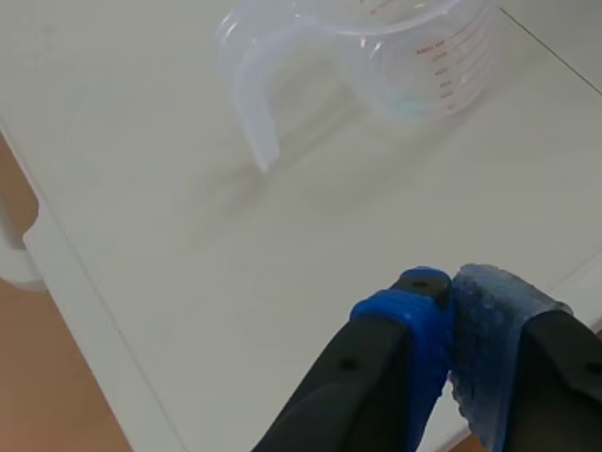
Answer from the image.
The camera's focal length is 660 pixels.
(1) Give me the range from the camera to pixel <377, 164>. A rough figure will do.
Solution: Around 32 centimeters.
(2) Work out how far pixel <362, 323> is from the camera's viewpoint. A rough figure will do.
Solution: Around 11 centimeters.
(3) I'd like to know which is nearer the camera: pixel <266, 20> or pixel <542, 35>.
Solution: Pixel <266, 20>.
